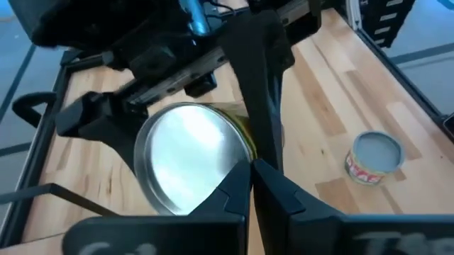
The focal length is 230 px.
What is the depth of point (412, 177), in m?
0.344
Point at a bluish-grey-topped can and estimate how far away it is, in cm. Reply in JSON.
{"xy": [376, 156], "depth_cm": 31.9}
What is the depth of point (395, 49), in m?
1.628
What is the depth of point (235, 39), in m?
0.110
